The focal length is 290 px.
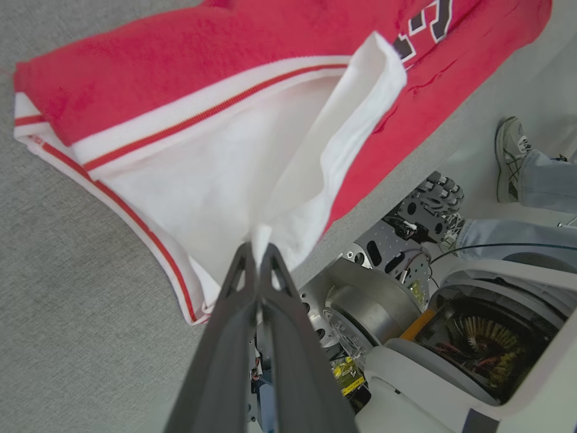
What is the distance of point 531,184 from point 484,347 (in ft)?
2.007

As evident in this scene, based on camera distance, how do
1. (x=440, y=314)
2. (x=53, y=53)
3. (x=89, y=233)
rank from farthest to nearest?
(x=440, y=314)
(x=89, y=233)
(x=53, y=53)

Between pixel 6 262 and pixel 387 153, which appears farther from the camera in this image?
pixel 387 153

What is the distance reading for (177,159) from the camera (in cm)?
14.9

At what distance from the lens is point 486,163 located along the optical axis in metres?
0.734

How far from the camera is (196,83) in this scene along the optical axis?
5.64 inches

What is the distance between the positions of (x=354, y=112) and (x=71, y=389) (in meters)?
0.223

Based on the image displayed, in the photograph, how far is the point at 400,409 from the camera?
26.5 cm

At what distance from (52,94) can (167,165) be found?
5.6 cm

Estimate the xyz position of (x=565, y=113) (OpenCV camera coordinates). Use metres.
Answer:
(0.755, -0.280, 0.835)

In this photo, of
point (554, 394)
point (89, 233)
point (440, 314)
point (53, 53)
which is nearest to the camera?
point (53, 53)

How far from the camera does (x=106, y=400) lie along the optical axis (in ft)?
0.580

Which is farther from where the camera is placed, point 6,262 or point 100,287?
point 100,287

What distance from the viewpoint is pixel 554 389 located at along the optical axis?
0.646 feet

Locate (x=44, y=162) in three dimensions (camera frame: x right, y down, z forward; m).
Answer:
(-0.119, -0.027, 0.134)

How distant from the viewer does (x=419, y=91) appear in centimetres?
22.2

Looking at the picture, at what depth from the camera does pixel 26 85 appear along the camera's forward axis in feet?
0.382

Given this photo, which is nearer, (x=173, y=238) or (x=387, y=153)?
(x=173, y=238)

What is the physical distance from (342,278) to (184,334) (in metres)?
0.328

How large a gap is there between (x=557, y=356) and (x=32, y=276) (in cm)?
34.0

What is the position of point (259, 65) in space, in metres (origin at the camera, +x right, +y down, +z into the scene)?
(-0.015, -0.079, 0.156)

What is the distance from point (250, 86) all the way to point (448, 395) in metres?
0.263

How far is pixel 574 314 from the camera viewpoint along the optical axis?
23.1 cm
